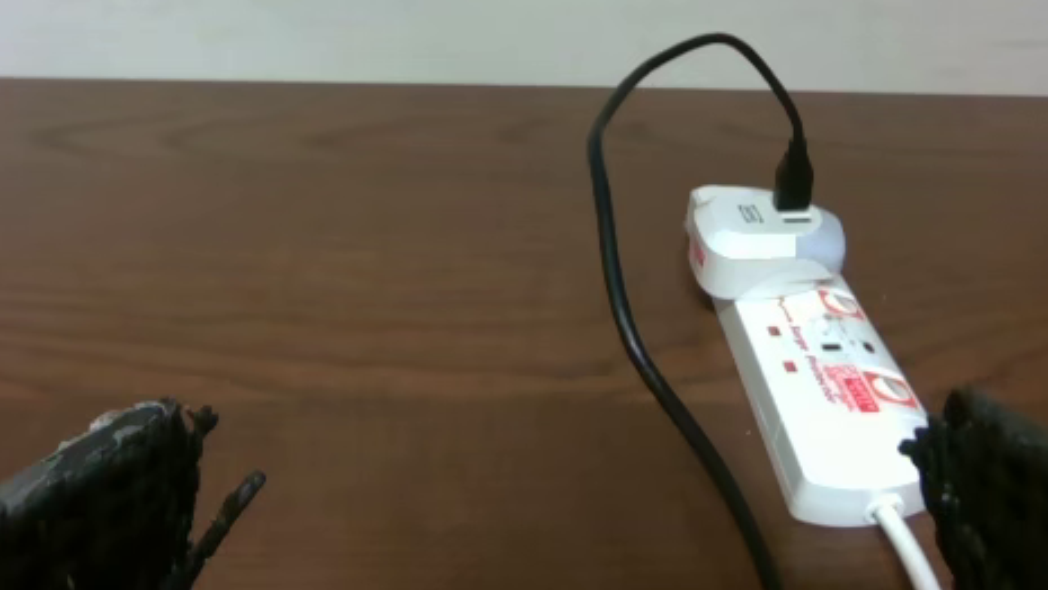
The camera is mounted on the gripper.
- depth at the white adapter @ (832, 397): 11.3 inches.
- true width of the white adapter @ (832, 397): 2.4 inches.
